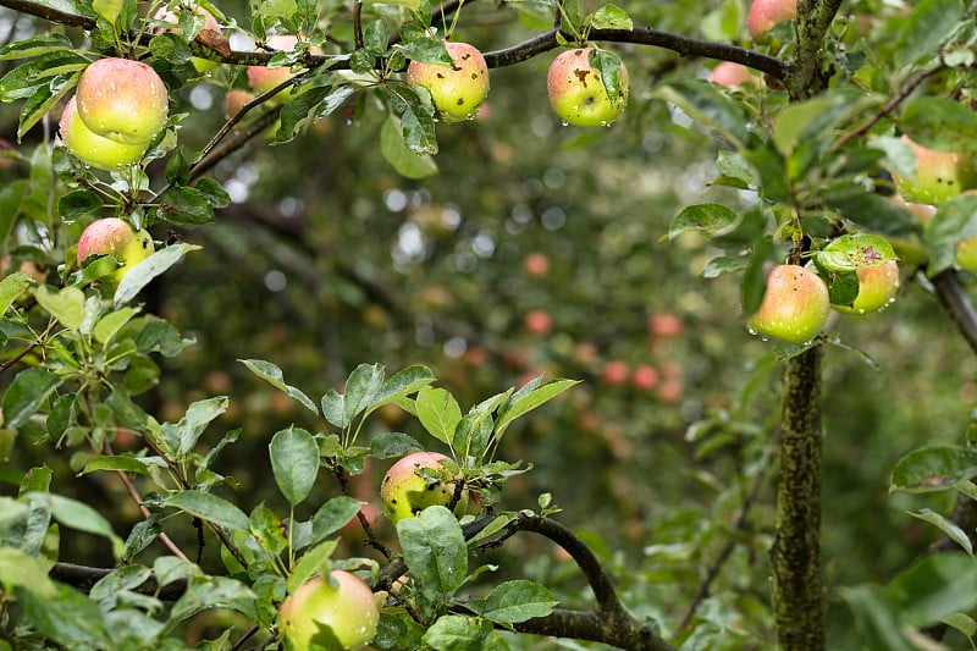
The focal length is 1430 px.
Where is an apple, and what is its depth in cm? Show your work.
Position in the image: (330, 613)
Edges: (279, 625), (376, 603)
Size in the image = √((376 - 279)² + (625 - 603)²) = 99 px
True size ≈ 7.2 cm
Depth = focal length · true size / size in the image = 1430 · 7.2 / 99 = 104.0 cm
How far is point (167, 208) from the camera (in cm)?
125.8
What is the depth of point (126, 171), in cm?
129.1
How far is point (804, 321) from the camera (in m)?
1.19
